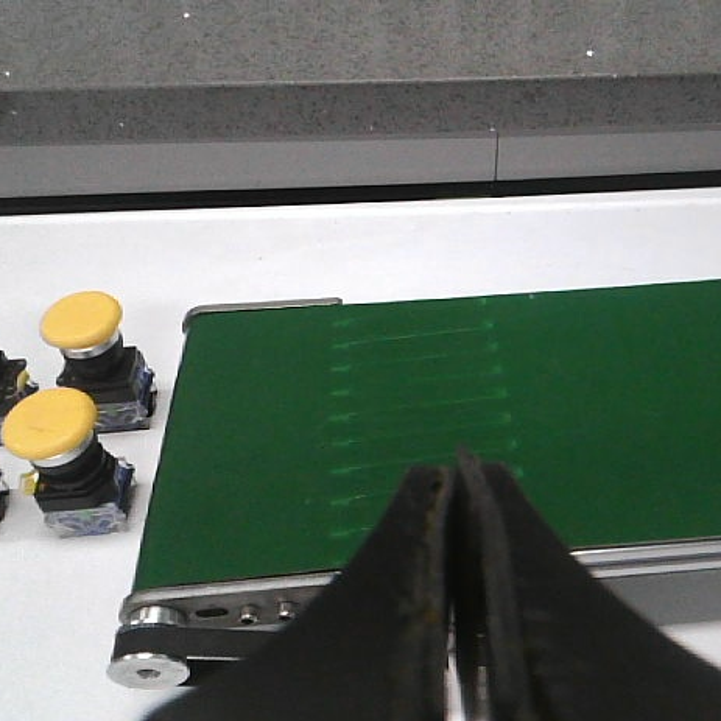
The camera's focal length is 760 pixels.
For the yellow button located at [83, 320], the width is 0.04m.
